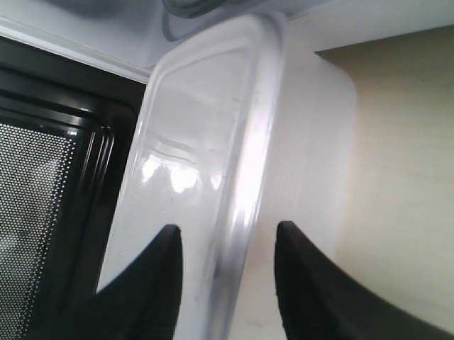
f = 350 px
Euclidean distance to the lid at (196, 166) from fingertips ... 0.052 metres.
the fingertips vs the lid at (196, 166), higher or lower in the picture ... Lower.
